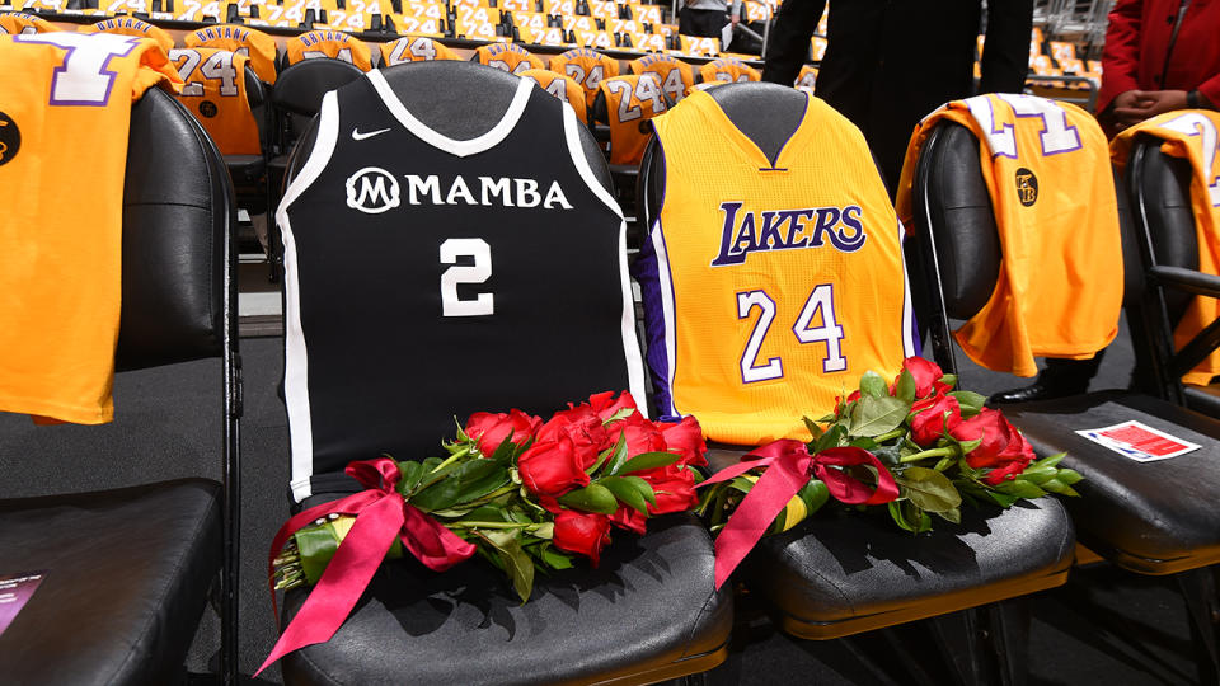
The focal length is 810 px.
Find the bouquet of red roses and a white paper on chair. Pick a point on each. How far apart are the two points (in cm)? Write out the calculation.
Bouquet of red roses: pixel (493, 503), depth ≈ 86.5 cm
White paper on chair: pixel (1139, 441), depth ≈ 129.3 cm
Gap across the image ≈ 97.1 cm
Depth gap = 129.3 - 86.5 = 42.8 cm
Straight-line distance = sqrt(gap across the image^2 + depth gap^2) = sqrt(97.1^2 + 42.8^2) = 106.1 cm
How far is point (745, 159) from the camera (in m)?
1.32
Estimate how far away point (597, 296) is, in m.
1.20
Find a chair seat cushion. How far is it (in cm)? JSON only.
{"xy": [906, 567], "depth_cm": 94.6}
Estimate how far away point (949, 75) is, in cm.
184.5
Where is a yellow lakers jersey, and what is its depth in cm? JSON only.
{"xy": [768, 273], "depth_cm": 131.0}
